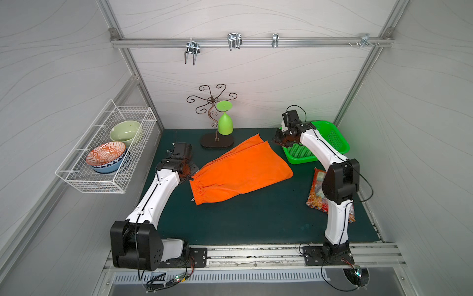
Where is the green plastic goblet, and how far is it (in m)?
(225, 127), 0.940 m
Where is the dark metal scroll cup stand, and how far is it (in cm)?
(217, 140), 115.0 cm
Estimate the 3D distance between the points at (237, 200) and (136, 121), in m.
0.583
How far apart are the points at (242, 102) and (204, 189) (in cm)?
54.7
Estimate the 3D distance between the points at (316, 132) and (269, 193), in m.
0.433
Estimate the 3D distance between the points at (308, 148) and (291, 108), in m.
0.201
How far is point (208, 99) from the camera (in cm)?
93.2
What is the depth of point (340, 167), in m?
0.560
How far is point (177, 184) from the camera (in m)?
0.573
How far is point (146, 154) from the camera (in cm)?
110.5
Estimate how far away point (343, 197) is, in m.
0.566
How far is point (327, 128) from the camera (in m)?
1.149
